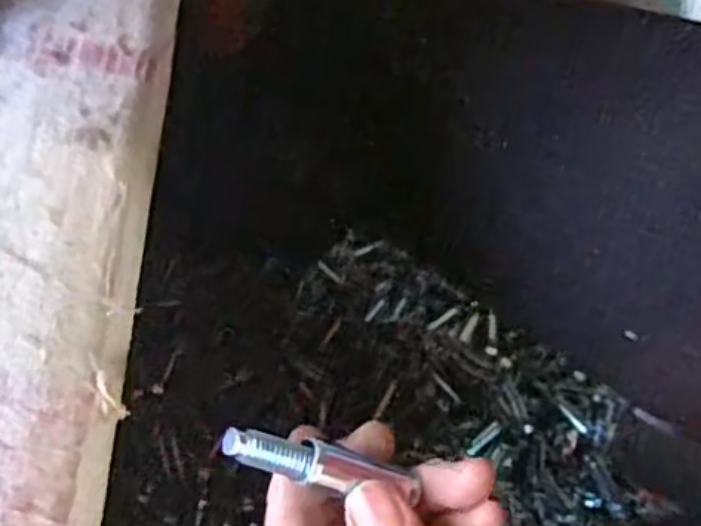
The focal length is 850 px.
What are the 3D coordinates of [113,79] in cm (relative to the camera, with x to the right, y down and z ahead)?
(-7.0, -5.3, 25.8)

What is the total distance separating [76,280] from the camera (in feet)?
0.78

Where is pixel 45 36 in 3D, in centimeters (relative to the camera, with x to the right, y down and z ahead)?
(-9.1, -6.6, 26.2)

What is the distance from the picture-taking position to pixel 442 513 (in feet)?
0.77

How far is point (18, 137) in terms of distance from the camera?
0.25 metres

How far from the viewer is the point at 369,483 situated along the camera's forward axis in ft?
0.72

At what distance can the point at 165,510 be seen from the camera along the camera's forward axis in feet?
2.04

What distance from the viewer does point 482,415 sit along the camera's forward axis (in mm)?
628

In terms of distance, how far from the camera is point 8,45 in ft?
0.86

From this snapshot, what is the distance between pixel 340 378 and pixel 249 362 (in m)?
0.07

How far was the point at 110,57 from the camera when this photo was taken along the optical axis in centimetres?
26.0

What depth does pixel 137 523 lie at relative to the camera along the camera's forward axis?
621mm

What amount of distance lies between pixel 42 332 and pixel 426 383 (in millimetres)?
437

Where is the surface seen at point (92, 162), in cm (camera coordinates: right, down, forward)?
(-7.4, -2.8, 24.7)
